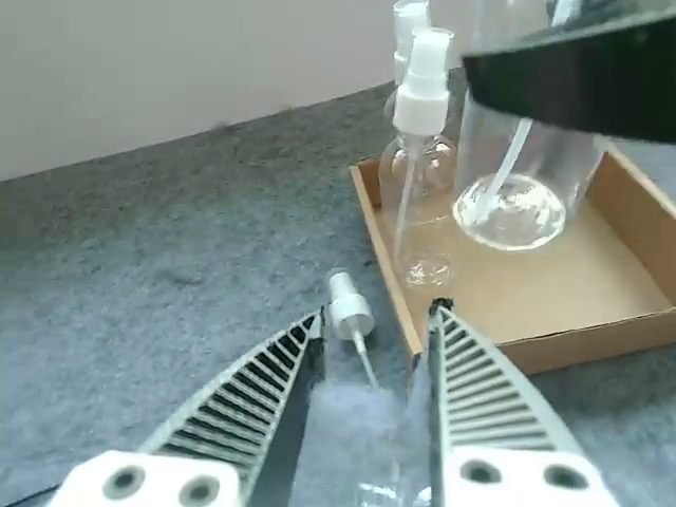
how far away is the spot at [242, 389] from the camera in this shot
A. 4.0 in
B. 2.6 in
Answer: A. 4.0 in
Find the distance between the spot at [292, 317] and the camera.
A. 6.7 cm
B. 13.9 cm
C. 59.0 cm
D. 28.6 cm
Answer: D. 28.6 cm
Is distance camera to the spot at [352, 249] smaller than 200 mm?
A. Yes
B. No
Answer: B. No
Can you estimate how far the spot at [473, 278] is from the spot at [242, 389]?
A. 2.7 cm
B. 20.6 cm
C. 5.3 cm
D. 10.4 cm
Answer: B. 20.6 cm
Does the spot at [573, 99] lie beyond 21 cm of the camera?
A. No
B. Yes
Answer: A. No
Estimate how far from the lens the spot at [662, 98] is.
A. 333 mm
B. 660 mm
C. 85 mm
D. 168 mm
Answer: C. 85 mm
